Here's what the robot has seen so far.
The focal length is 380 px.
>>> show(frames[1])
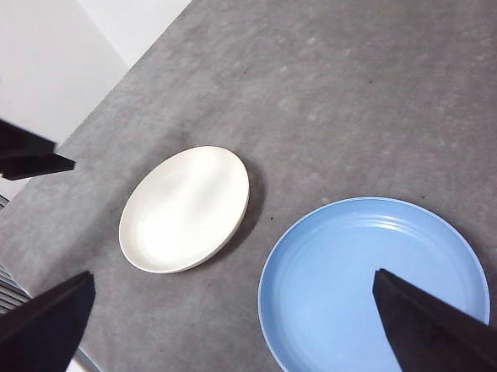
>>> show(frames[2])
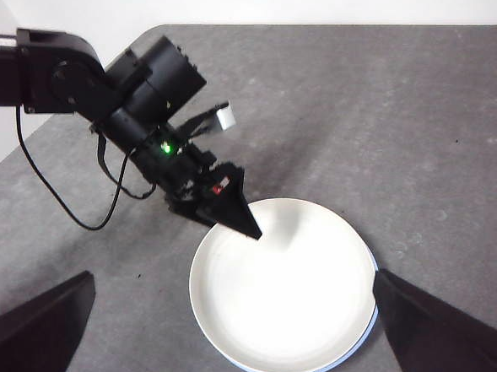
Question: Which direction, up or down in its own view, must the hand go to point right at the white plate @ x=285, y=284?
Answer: down

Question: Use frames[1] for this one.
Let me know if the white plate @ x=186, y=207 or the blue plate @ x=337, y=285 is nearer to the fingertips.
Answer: the blue plate

